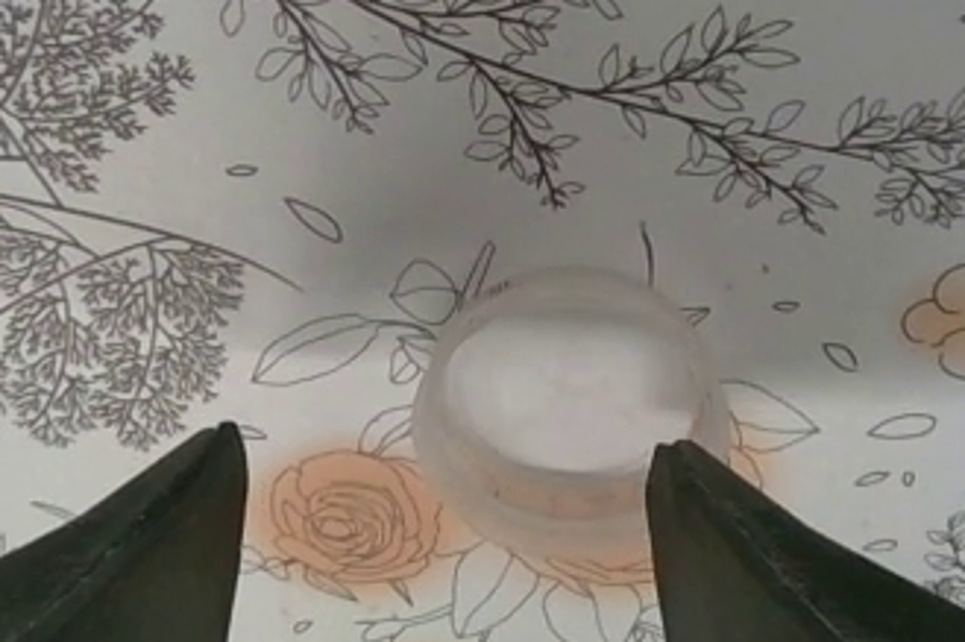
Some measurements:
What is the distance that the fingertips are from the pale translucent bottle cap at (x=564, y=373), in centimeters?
2 centimeters
